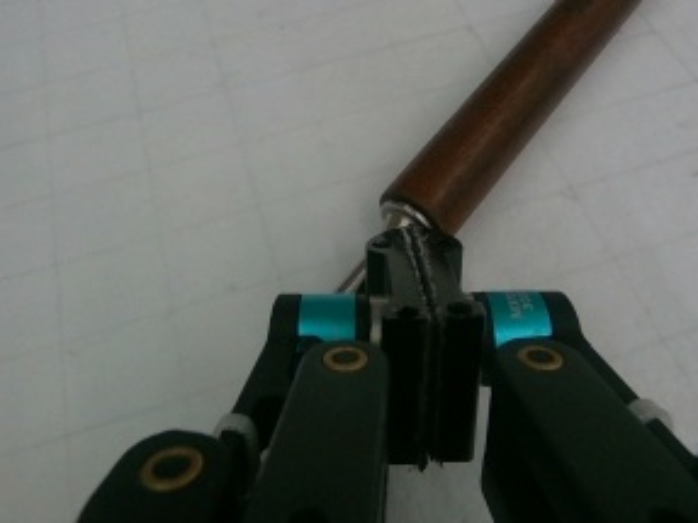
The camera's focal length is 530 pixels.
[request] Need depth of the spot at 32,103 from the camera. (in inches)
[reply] I'd say 5.7in.
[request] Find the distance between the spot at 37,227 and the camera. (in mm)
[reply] Roughly 125mm from the viewpoint.
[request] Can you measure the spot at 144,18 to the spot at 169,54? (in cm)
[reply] Looks like 1.9cm.
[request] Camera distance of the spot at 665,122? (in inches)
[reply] I'd say 5.1in.
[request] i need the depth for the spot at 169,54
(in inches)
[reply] I'd say 5.9in.
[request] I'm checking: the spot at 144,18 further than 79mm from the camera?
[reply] Yes.
